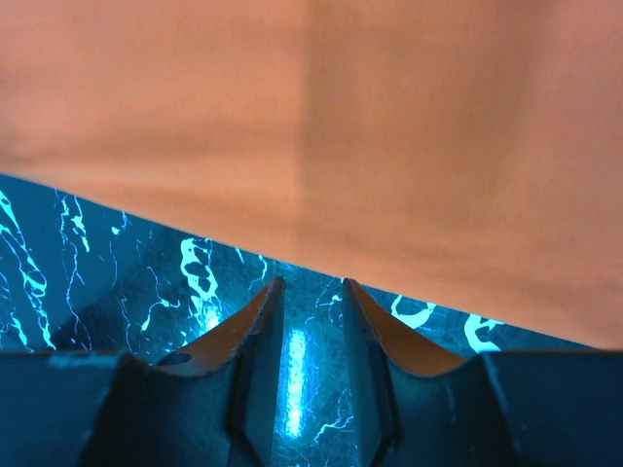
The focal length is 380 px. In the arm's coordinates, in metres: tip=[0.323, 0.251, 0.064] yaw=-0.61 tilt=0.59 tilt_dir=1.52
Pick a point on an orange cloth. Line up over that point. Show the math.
Orange cloth: at (422, 150)
Going straight down, the gripper lands at: (346, 240)
Offset right in the picture ≈ 0.033 m
Offset up in the picture ≈ 0.047 m
Picture right, in the arm's axes = (cos(yaw), sin(yaw)) = (cos(-0.61), sin(-0.61)) = (0.820, -0.573)
Picture up, in the arm's axes = (-sin(yaw), cos(yaw)) = (0.573, 0.820)
Move = offset right × picture right + offset up × picture up = 0.033 × (0.820, -0.573) + 0.047 × (0.573, 0.820) = (0.054, 0.020) m
Target = tip + move = (0.323, 0.251) + (0.054, 0.020) = (0.377, 0.271) m
Length of the move = √(0.054² + 0.020²) = 0.058 m
Lined up before moving (within 0.02 m)? 0.058 ≥ 0.02, so no
